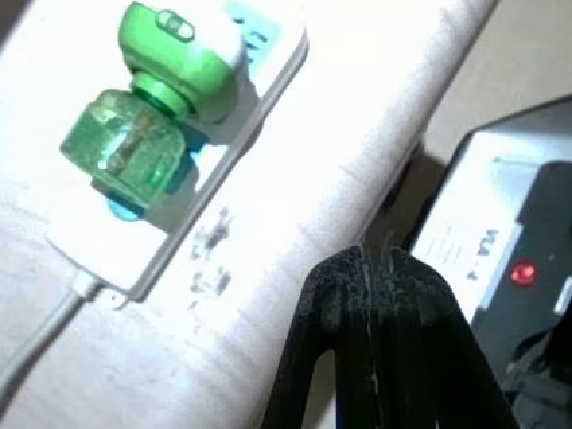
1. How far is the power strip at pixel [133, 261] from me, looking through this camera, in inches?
Around 17.1 inches.
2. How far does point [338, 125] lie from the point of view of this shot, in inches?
Point [338, 125] sits about 17.8 inches away.
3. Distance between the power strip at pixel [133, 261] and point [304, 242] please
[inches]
Estimated: 3.4 inches.
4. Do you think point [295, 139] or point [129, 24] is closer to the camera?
It's point [129, 24].
